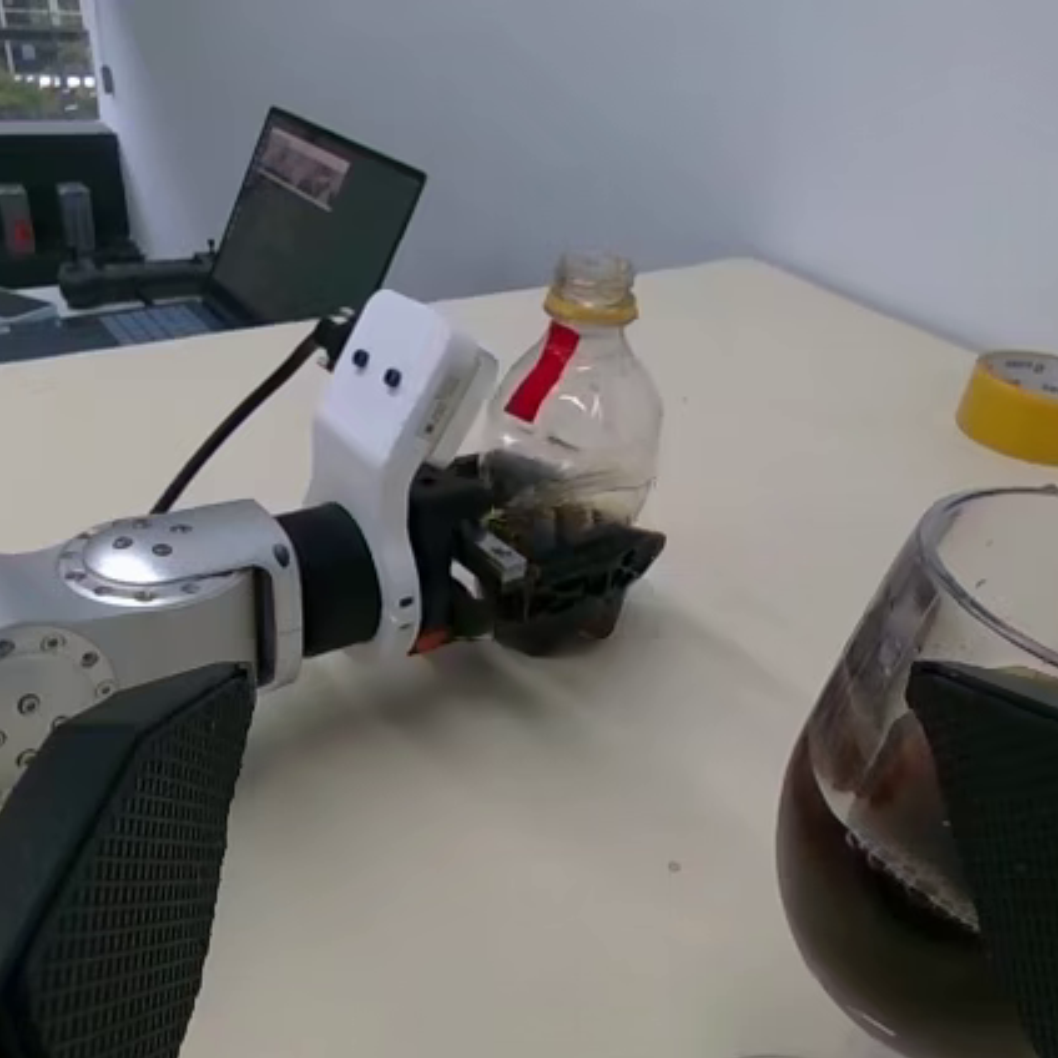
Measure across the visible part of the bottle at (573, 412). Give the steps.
Physical size ≈ 10.7 cm
Opposite edges: (559, 548), (591, 256)
Size in the image = sqrt((591 - 559)^2 + (548 - 256)^2) = 294 px
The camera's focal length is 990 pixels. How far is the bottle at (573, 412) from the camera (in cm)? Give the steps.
Depth = focal length * physical size / size in the image = 990 * 10.7 / 294 = 36.0 cm
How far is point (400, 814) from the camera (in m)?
0.342
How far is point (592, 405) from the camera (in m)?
0.363
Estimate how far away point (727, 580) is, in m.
0.476
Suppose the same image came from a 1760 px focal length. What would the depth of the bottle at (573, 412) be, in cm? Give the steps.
Depth = focal length * physical size / size in the image = 1760 * 10.7 / 294 = 64.1 cm
